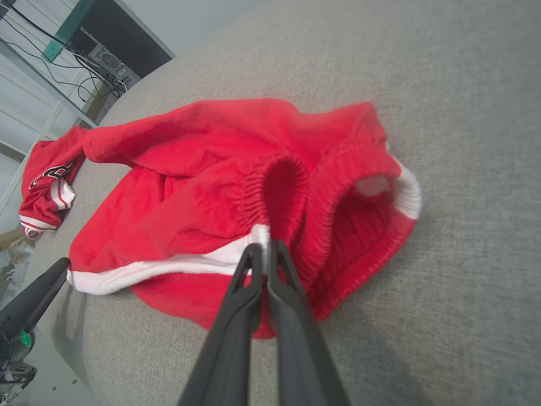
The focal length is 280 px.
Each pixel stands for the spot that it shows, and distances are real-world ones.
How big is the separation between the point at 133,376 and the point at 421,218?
8.41 inches

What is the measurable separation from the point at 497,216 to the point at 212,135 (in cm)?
16.6

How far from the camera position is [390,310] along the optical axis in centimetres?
12.0

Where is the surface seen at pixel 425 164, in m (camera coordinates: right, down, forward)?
(0.075, -0.019, 0.137)

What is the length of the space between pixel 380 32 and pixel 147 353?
0.281 m

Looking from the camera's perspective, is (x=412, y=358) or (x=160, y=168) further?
(x=160, y=168)

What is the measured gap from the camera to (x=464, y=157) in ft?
0.423

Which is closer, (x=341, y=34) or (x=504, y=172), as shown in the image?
(x=504, y=172)

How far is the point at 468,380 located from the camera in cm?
9.9

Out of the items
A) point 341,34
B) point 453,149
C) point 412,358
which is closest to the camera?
point 412,358

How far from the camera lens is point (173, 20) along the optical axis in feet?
2.203

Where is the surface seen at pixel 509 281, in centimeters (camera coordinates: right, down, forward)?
(8.8, 2.9, 10.3)

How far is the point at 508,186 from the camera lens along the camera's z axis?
0.379ft

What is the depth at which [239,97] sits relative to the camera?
0.259m

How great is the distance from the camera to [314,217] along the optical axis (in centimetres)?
11.5

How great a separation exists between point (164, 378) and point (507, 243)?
19.8 cm

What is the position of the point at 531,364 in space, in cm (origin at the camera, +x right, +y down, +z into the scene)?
(8.8, 5.4, 9.2)

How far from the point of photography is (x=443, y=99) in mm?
147

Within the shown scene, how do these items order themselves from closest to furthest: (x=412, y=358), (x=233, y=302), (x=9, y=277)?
(x=233, y=302)
(x=412, y=358)
(x=9, y=277)

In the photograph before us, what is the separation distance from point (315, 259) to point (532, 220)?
0.084 metres

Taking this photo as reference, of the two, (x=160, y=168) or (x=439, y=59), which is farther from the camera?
(x=160, y=168)

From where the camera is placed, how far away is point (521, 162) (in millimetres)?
116

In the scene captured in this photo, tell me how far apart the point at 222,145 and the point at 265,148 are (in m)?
0.044
